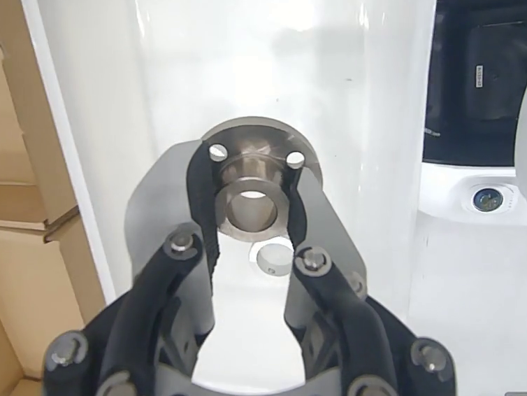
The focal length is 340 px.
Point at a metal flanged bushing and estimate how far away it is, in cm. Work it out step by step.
Location: (249, 169)
Edge pixels: (255, 117), (275, 235)
Span in pixels = √((275 − 255)² + (235 − 117)²) = 120 px
Real span ≈ 4.7 cm
Depth = focal length × real span / span in pixels = 340 × 4.7 / 120 = 13.3 cm
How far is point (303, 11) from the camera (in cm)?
22.7
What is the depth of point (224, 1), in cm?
23.5
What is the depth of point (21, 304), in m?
0.411
